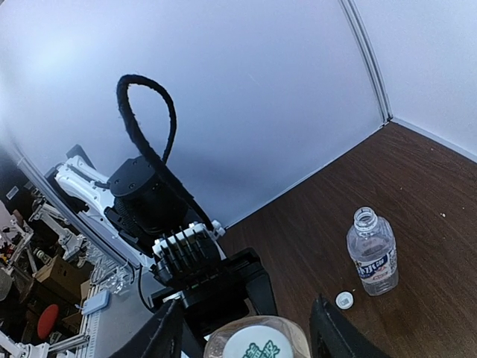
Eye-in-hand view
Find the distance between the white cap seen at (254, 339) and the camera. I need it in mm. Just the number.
85

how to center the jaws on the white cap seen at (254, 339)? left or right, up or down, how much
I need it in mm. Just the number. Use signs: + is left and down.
(-3, 5)

